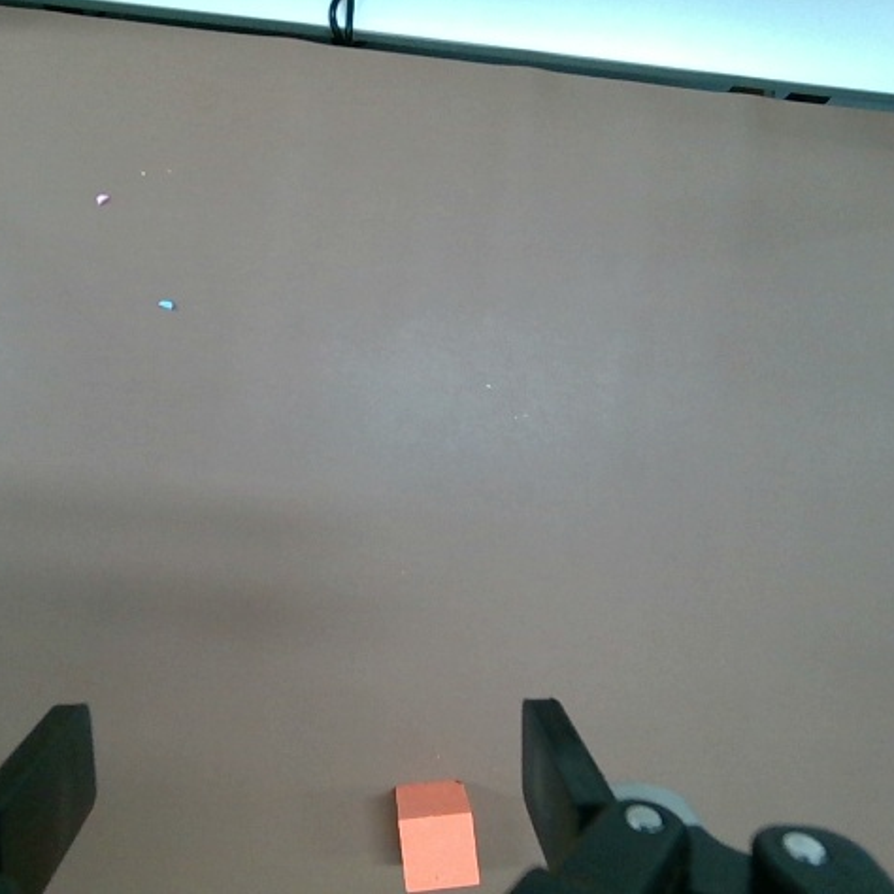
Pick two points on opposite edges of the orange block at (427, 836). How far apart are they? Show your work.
Physical span ≈ 5.9 cm
Endpoints: (400, 839), (473, 832)
Span in pixels = √((473 - 400)² + (839 - 832)²) = 73 px
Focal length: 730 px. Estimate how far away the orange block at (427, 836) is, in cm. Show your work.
Distance = focal length × physical span / span in pixels = 730 × 5.9 / 73 = 59.0 cm
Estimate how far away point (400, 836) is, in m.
0.59
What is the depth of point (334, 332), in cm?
63.4
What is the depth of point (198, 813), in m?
0.64
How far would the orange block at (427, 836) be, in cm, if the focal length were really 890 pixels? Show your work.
Distance = focal length × physical span / span in pixels = 890 × 5.9 / 73 = 71.9 cm
